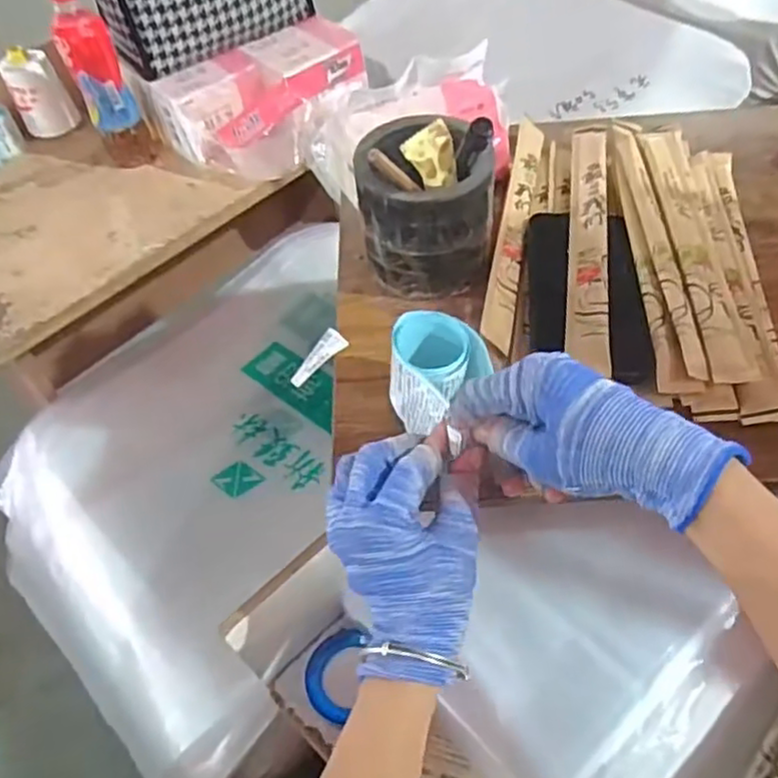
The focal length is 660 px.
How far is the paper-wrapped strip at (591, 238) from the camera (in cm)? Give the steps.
Opposite edges: (587, 129), (591, 368)
Actual size ≈ 18.2 cm
Size in the image = √((591 - 587)² + (368 - 129)²) = 239 px
Depth = focal length · actual size / size in the image = 660 · 18.2 / 239 = 50.3 cm
